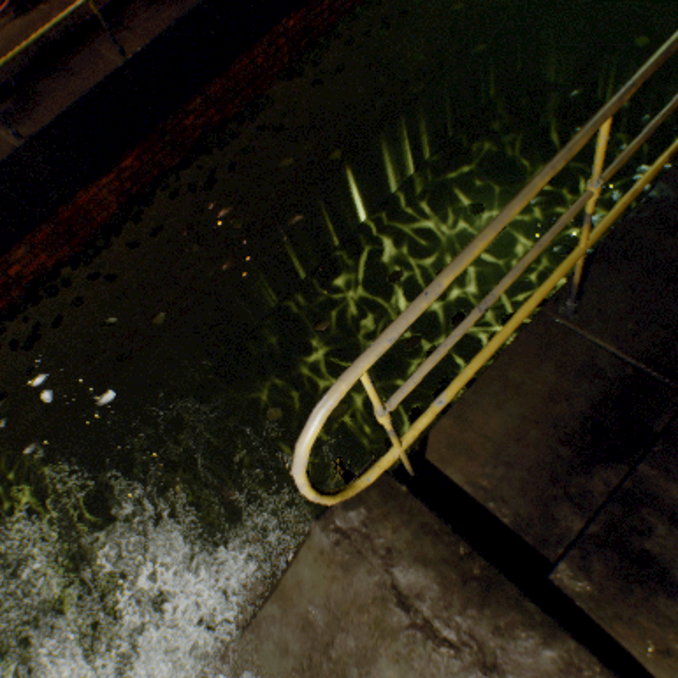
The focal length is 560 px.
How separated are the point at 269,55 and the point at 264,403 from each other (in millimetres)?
4789

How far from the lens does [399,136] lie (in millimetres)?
8949

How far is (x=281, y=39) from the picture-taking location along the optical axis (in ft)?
21.7

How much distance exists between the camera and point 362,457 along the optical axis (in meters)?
8.26

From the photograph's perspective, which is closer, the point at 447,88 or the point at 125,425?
the point at 125,425

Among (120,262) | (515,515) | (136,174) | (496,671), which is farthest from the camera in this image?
(120,262)

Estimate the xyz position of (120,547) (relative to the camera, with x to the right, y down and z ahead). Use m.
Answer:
(-3.21, 3.08, 8.18)

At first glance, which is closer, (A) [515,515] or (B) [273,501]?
(A) [515,515]

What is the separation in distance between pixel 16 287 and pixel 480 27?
24.9 ft

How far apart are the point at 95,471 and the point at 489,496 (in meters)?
7.10

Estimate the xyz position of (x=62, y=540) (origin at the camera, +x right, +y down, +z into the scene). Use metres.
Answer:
(-4.23, 3.09, 8.52)

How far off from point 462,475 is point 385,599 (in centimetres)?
74

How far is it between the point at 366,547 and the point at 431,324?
687cm

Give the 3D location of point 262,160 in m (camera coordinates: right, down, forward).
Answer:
(-0.97, -2.26, 7.33)

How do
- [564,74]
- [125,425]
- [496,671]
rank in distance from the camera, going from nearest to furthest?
[496,671], [125,425], [564,74]

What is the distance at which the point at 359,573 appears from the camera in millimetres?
2379

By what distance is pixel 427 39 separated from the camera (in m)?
8.25

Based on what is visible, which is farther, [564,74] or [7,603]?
[564,74]

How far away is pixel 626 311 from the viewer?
2.95 meters

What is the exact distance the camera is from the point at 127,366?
7565 mm

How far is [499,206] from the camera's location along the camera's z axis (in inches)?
383

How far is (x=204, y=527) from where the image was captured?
8.24 m

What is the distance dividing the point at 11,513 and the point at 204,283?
5311mm
